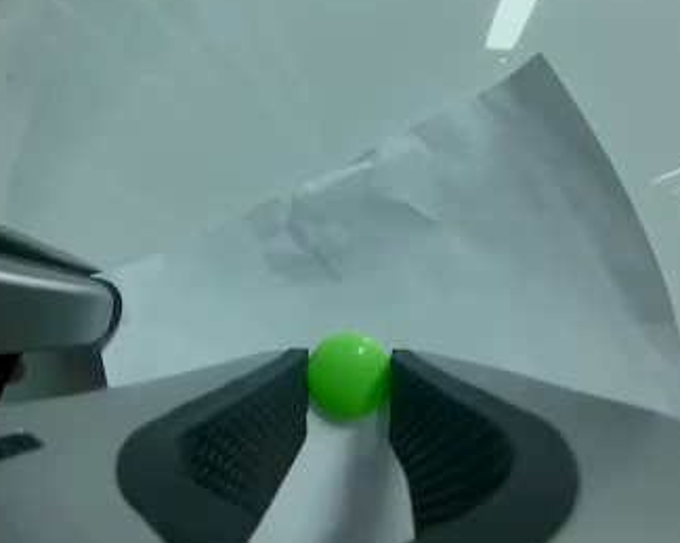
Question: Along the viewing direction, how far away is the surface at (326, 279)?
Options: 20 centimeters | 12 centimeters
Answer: 12 centimeters

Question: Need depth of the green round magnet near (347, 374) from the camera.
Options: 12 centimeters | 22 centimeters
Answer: 12 centimeters

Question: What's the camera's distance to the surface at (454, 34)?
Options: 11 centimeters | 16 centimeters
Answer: 11 centimeters

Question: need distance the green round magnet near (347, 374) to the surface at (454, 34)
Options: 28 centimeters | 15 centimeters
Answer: 15 centimeters

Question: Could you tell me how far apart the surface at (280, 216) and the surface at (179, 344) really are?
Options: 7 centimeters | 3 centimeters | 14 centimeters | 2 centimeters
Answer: 7 centimeters

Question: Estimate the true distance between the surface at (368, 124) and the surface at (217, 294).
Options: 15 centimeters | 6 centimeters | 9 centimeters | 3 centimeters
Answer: 9 centimeters

